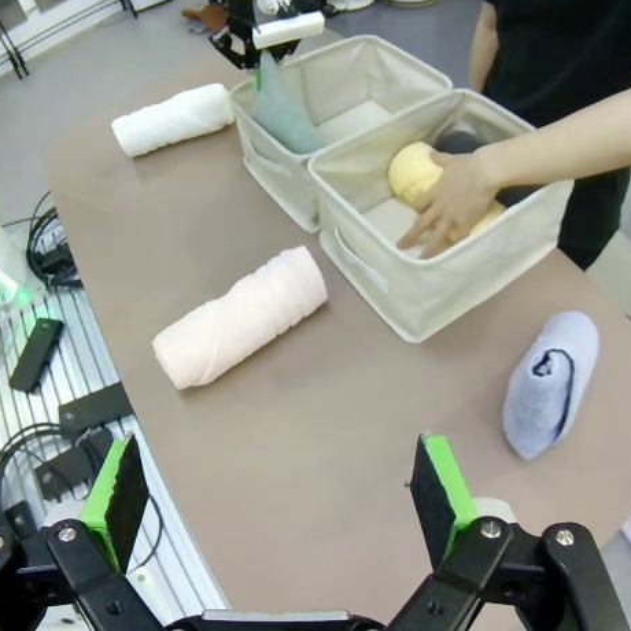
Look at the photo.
> Estimate the distance that separates the white roll at (202, 110) and the pink terry roll at (205, 343). No need to be exact. Reply in plain English.
That's roughly 48 cm.
> Ignore everything else; how wide is the pink terry roll at (205, 343)? No need to be exact. Reply in plain English.
Just about 7 cm.
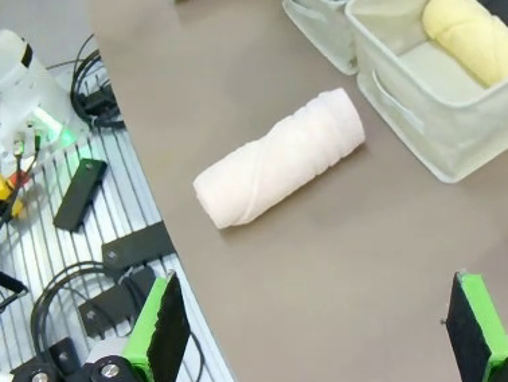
> Ignore everything else; how wide is the white roll at (245, 183)? No need to be exact. Reply in plain English.
Just about 7 cm.
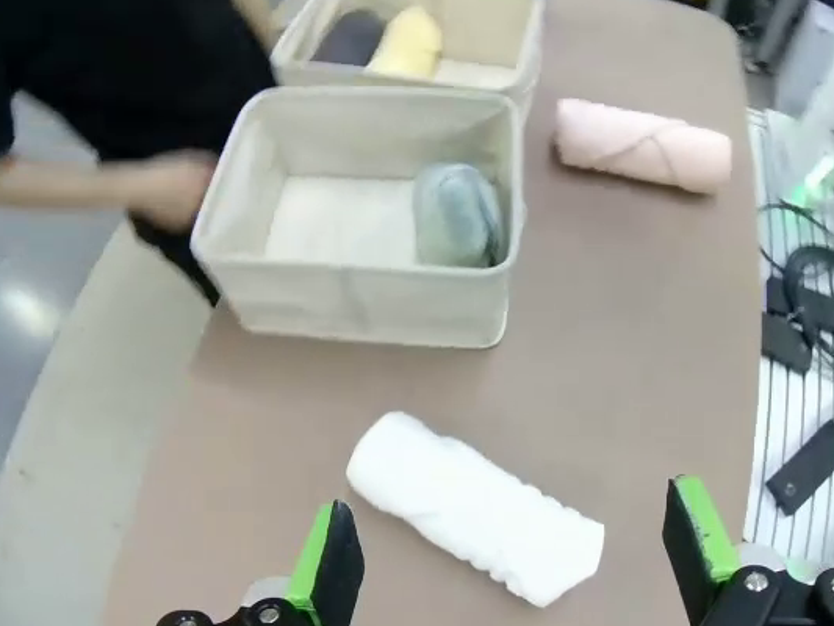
> Ignore everything else; how wide is the white towel? No need to be exact. Reply in plain English.
Just about 8 cm.
